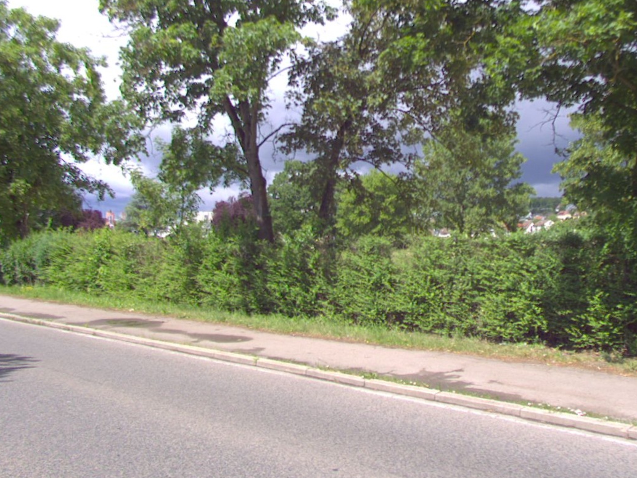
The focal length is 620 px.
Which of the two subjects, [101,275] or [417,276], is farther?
[101,275]

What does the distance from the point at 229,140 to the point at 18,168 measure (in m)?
12.9

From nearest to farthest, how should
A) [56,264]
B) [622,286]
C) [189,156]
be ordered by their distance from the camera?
[622,286], [189,156], [56,264]

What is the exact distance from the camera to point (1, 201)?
27.8m

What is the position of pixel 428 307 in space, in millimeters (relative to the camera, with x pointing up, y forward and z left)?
(-1218, 11180, -2022)

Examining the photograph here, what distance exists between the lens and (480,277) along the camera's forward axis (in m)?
10.3

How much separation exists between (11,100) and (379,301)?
24469mm

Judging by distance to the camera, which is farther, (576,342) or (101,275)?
(101,275)

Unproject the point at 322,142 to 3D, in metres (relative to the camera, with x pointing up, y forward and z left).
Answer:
(2.50, 16.45, -0.13)

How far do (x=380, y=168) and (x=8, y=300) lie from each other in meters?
12.3

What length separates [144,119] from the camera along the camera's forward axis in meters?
17.0

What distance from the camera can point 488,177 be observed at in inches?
2165

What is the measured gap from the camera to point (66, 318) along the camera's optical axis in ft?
47.9

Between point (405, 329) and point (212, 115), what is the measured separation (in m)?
8.22

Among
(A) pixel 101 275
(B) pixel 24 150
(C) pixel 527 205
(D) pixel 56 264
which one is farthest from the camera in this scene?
(C) pixel 527 205

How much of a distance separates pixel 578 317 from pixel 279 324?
18.6ft

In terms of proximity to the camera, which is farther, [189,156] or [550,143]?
[189,156]

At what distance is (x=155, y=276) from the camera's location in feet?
58.7

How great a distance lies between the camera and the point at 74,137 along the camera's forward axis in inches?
1044

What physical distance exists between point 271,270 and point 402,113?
18.7 feet

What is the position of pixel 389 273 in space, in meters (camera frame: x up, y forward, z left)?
(-0.65, 11.92, -1.40)

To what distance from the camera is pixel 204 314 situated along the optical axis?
47.1 feet

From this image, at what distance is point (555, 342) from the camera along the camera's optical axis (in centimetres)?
959
